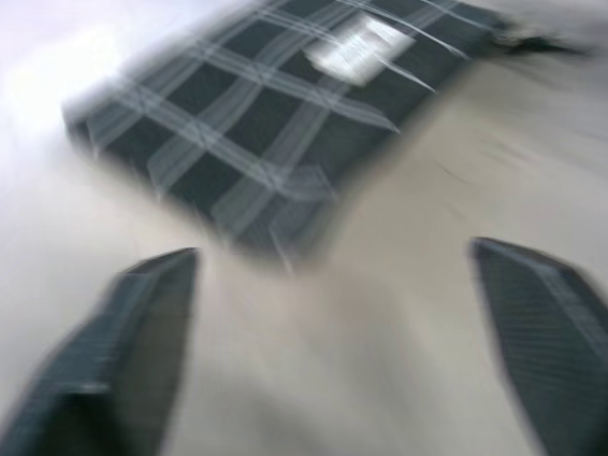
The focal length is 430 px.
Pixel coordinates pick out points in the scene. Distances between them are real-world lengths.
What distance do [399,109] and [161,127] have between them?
9.6 centimetres

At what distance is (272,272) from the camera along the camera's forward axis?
0.143 metres

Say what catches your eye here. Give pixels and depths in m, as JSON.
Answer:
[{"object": "small white label", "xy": [359, 52], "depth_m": 0.199}]

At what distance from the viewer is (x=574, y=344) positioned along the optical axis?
0.209 feet

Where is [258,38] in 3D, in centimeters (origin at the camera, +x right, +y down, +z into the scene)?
(-2.2, -9.1, 20.5)

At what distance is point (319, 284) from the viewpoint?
0.453ft

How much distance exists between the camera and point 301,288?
0.137 meters

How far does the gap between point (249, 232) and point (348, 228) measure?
4.0cm

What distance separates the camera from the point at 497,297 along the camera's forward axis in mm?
90

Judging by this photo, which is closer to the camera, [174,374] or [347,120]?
[174,374]

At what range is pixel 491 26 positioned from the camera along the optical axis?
0.713 feet

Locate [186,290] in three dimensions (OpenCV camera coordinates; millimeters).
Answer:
(-25, 14, 90)

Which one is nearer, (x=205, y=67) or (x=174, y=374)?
(x=174, y=374)

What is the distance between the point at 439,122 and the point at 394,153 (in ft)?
0.106

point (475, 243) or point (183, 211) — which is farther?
point (183, 211)

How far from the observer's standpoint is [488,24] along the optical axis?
218 millimetres

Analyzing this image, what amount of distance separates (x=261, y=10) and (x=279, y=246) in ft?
0.499

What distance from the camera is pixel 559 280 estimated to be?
7.2 centimetres
